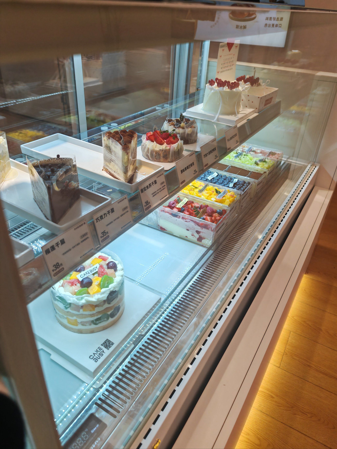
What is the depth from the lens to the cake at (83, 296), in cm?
75.6
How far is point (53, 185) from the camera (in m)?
0.594
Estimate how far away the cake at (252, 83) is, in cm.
143.5
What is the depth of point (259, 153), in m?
1.491
